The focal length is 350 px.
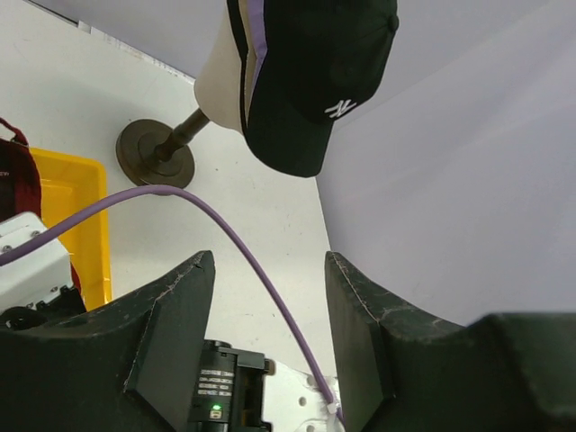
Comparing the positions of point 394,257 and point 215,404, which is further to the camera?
point 394,257

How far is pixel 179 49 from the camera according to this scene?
795mm

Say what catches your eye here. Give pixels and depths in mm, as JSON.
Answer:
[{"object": "head form", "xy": [217, 85], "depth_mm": 482}]

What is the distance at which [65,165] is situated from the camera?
0.507m

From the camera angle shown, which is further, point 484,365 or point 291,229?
point 291,229

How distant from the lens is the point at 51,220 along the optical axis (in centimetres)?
51.3

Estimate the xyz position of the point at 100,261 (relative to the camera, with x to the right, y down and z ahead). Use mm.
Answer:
(-257, 60, 499)

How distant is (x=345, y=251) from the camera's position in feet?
3.467

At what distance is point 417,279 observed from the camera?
35.39 inches

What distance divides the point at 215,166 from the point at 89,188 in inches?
12.33

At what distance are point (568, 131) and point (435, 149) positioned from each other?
0.275 metres

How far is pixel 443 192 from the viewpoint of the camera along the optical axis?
2.912 feet

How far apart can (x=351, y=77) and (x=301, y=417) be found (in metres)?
0.335

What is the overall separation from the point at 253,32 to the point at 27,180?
372 mm

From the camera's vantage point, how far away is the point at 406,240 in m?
0.936

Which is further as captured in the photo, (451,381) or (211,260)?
(211,260)

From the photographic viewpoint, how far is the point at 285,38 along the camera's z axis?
0.371 meters

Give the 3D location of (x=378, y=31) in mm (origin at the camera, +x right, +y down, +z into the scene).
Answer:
(102, -197, 368)
